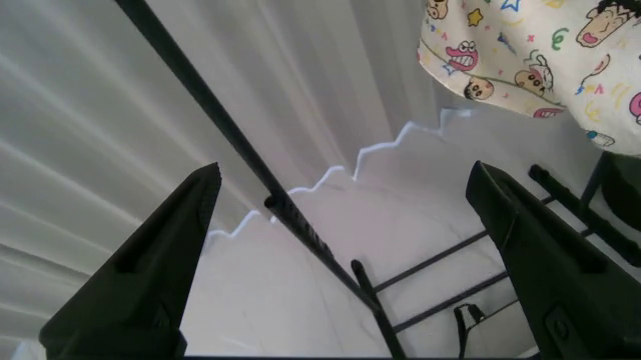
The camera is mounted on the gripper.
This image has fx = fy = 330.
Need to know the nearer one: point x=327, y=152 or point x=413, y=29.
point x=413, y=29
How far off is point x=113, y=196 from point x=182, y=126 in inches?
13.9
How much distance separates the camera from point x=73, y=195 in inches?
41.8
